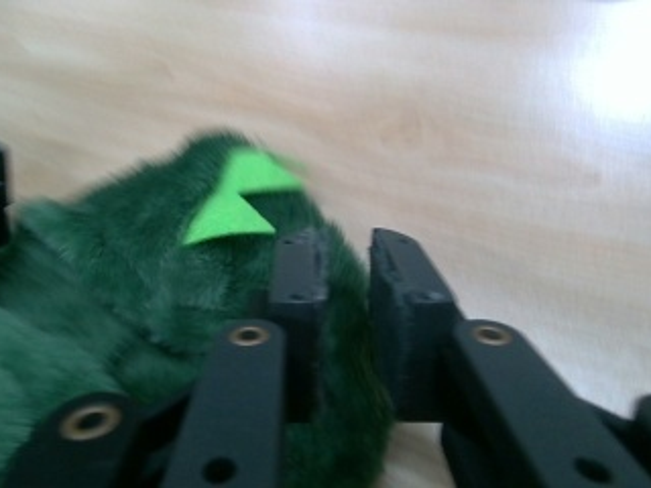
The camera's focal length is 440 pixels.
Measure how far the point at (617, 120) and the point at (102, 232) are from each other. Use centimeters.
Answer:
15.7
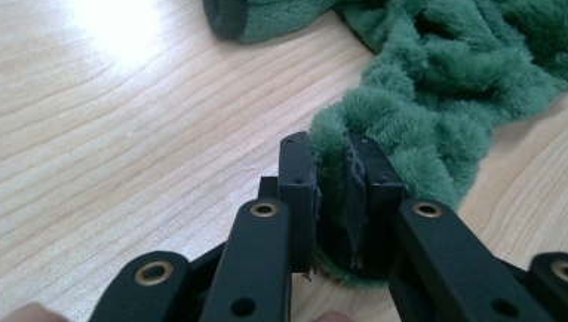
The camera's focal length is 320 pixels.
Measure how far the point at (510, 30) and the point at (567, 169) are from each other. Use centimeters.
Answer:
6.5
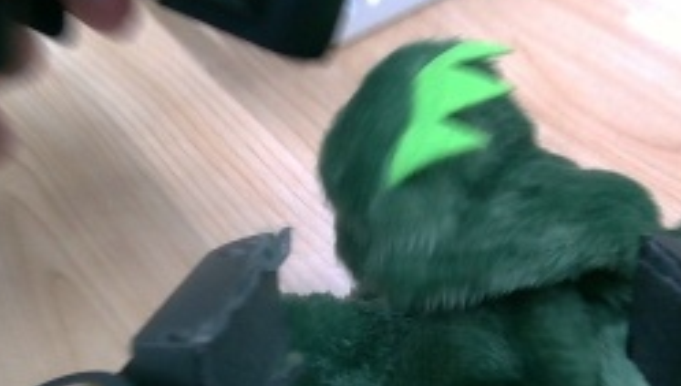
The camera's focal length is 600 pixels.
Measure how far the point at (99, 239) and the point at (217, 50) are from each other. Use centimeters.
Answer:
11.9
